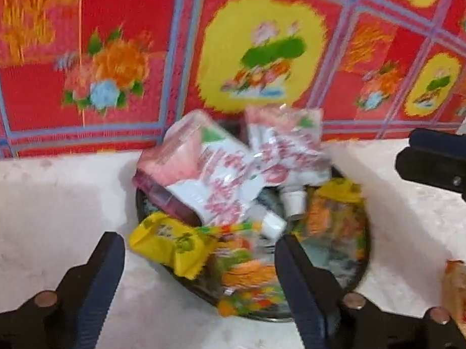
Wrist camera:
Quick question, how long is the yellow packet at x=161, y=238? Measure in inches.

1.6

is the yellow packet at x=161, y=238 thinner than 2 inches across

yes

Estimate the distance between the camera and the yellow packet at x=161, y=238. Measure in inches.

6.1

